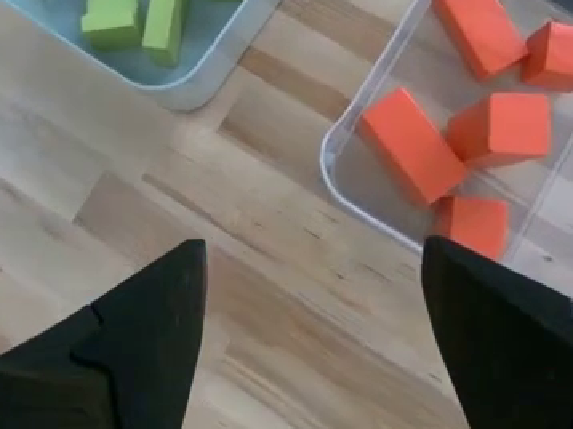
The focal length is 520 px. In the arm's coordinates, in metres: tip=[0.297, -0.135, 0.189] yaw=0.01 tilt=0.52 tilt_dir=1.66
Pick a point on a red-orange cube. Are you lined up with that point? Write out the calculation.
Red-orange cube: at (567, 47)
Going straight down, the gripper lands at: (304, 254)
Offset right in the image ≈ 0.148 m
Offset up in the image ≈ 0.116 m
Image right, in the arm's axes = (cos(yaw), sin(yaw)) = (cos(0.01), sin(0.01)) = (1.000, 0.010)
Image up, in the arm's axes = (-sin(yaw), cos(yaw)) = (-0.010, 1.000)
Move = offset right * image right + offset up * image up = 0.148 * (1.000, 0.010) + 0.116 * (-0.010, 1.000) = (0.147, 0.117) m
Target = tip + move = (0.297, -0.135) + (0.147, 0.117) = (0.444, -0.018) m
Distance to move = sqrt(0.147^2 + 0.117^2) = 0.188 m
Lined up (within 0.02 m)? 0.188 >= 0.02, so no
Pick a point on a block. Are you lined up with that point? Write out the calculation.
Block: at (480, 31)
Going straight down, the gripper lands at: (304, 254)
Offset right in the image ≈ 0.104 m
Offset up in the image ≈ 0.131 m
Image right, in the arm's axes = (cos(yaw), sin(yaw)) = (cos(0.01), sin(0.01)) = (1.000, 0.010)
Image up, in the arm's axes = (-sin(yaw), cos(yaw)) = (-0.010, 1.000)
Move = offset right * image right + offset up * image up = 0.104 * (1.000, 0.010) + 0.131 * (-0.010, 1.000) = (0.103, 0.132) m
Target = tip + move = (0.297, -0.135) + (0.103, 0.132) = (0.400, -0.003) m
Distance to move = sqrt(0.103^2 + 0.132^2) = 0.167 m
Lined up (within 0.02 m)? 0.167 >= 0.02, so no
